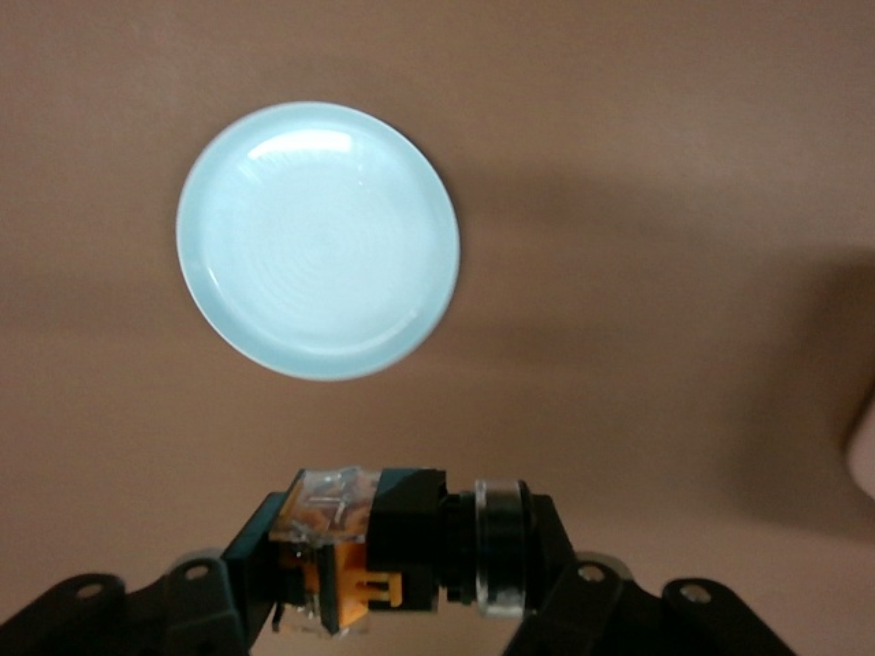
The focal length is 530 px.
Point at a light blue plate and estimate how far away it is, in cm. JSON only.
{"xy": [317, 231], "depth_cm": 36.2}
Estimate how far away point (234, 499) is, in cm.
43.2
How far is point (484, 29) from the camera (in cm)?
33.4
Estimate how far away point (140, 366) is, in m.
0.390
